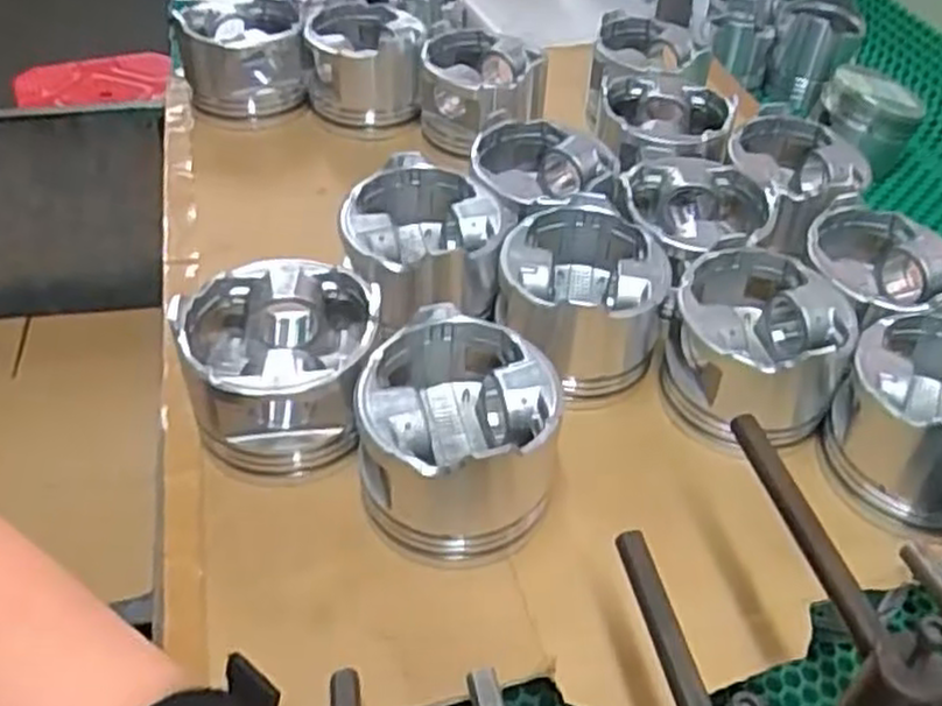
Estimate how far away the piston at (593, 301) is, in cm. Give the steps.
Edge pixels: (585, 205), (585, 400)
Physical span ≈ 12.1 cm
Apparent span = 400 - 205 = 195 px
Focal length ≈ 860 px
Distance = focal length × physical span / apparent span = 860 × 12.1 / 195 = 53.4 cm
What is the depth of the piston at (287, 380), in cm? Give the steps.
Edge pixels: (274, 258), (273, 476)
Physical span ≈ 11.9 cm
Apparent span = √((274 - 273)² + (476 - 258)²) = 218 px
Distance = focal length × physical span / apparent span = 860 × 11.9 / 218 = 46.9 cm
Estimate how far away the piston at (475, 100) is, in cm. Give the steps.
Edge pixels: (467, 28), (467, 157)
Physical span ≈ 11.0 cm
Apparent span = 157 - 28 = 129 px
Distance = focal length × physical span / apparent span = 860 × 11.0 / 129 = 73.3 cm
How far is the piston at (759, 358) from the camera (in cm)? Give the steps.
Edge pixels: (774, 251), (774, 445)
Physical span ≈ 11.6 cm
Apparent span = 445 - 251 = 194 px
Distance = focal length × physical span / apparent span = 860 × 11.6 / 194 = 51.4 cm
